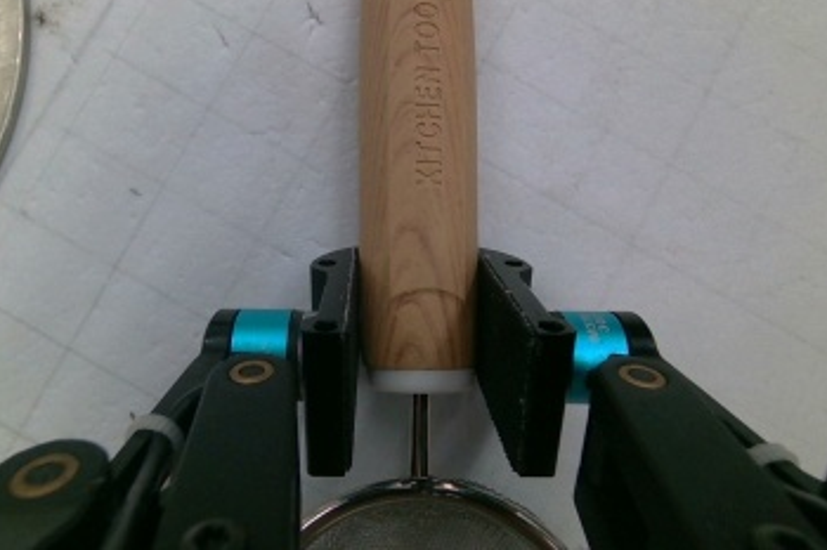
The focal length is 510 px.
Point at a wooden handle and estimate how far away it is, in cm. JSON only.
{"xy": [417, 55], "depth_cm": 8.5}
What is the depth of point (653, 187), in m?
0.114
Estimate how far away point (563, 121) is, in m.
0.114
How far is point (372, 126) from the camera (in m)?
0.087
